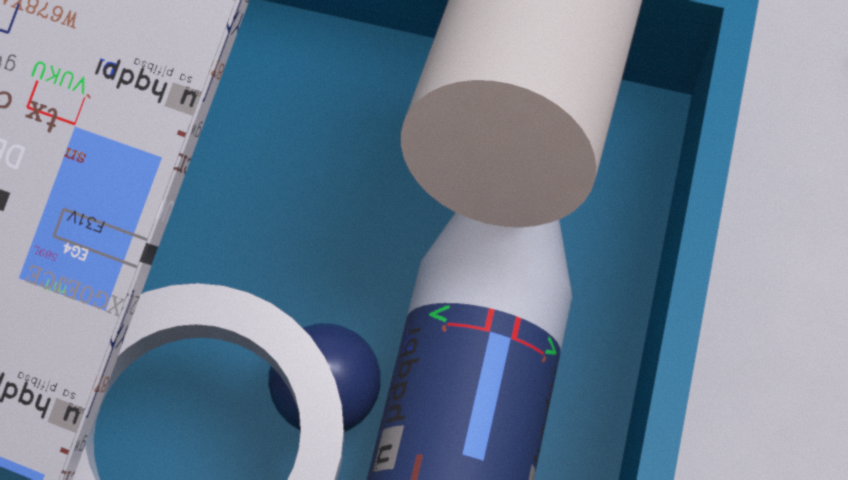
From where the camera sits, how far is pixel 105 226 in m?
0.65

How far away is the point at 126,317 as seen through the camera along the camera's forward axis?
0.65 m

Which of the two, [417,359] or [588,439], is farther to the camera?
[588,439]

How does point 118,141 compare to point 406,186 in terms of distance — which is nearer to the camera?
point 118,141

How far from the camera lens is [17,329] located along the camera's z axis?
64.7 cm

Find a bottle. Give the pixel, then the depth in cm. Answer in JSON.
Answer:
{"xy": [477, 356], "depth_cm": 67.3}

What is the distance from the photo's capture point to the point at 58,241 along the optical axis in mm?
648

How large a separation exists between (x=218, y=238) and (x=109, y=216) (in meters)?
0.11

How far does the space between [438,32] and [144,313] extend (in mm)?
145

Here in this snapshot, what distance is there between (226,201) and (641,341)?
0.582 ft

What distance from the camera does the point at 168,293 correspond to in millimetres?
668

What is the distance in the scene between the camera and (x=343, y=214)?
759 millimetres

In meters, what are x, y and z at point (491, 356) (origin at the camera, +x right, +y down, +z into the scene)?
(0.024, 0.042, 0.674)

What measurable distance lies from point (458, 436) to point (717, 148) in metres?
0.15

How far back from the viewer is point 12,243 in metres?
0.65

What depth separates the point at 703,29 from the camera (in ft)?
2.43

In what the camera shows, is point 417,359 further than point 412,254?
No

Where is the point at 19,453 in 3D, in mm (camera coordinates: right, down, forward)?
(-140, 74, 642)
